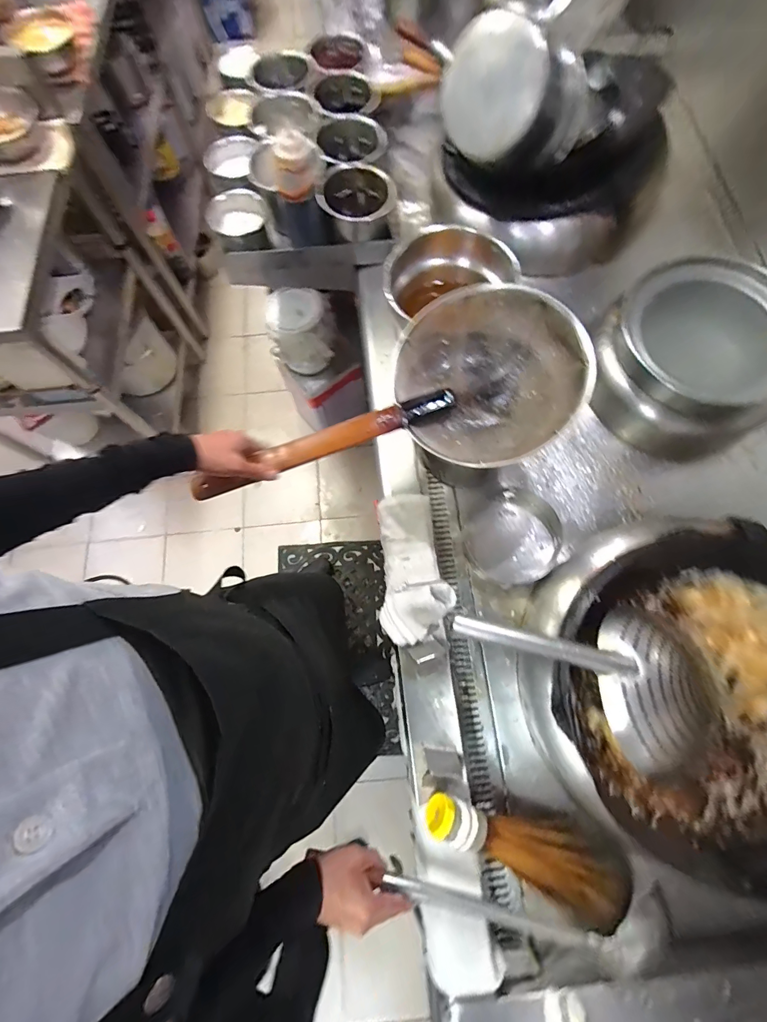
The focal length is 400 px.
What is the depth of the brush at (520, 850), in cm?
58.5
